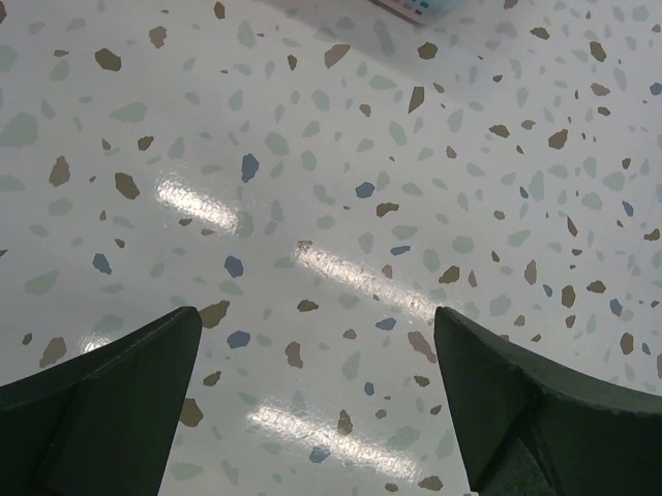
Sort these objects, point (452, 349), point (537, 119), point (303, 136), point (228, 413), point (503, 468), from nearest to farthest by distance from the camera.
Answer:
point (503, 468), point (452, 349), point (228, 413), point (303, 136), point (537, 119)

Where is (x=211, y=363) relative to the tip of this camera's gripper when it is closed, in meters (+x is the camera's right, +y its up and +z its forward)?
(-0.079, -0.053, 0.128)

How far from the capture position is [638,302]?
1.164ft

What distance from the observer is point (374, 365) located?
0.300 meters

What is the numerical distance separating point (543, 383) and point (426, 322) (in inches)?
9.28

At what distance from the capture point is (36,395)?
0.073m

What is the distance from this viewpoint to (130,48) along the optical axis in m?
0.287

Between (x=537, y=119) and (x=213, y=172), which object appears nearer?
(x=213, y=172)

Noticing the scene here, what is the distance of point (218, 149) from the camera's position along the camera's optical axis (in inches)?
11.52

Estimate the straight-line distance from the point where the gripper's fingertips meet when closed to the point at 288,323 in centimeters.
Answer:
14.7

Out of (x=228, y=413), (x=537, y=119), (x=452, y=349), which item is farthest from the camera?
(x=537, y=119)

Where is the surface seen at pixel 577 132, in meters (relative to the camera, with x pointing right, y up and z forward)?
(0.216, 0.107, 0.360)

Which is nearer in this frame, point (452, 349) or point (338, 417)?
point (452, 349)

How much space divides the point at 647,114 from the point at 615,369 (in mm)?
241

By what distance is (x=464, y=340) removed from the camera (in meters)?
0.116

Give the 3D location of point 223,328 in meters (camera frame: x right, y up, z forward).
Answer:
(-0.079, -0.054, 0.281)

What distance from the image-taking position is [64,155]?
27.1 centimetres

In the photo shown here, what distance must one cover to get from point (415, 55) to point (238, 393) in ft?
0.982

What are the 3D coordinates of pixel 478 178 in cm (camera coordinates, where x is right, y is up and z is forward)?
(11.7, 6.1, 33.4)

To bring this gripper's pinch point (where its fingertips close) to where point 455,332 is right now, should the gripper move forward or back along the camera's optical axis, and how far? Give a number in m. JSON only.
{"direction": "back", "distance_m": 0.023}

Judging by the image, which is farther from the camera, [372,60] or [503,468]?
[372,60]

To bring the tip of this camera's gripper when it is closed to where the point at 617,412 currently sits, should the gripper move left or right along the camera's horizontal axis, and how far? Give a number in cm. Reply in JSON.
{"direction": "right", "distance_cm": 4.7}

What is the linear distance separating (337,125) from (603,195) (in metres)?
0.248

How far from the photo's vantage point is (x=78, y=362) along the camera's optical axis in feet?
0.304

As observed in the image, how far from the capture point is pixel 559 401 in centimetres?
6.8

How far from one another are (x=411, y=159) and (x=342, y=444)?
0.731 ft

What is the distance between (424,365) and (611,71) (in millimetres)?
327
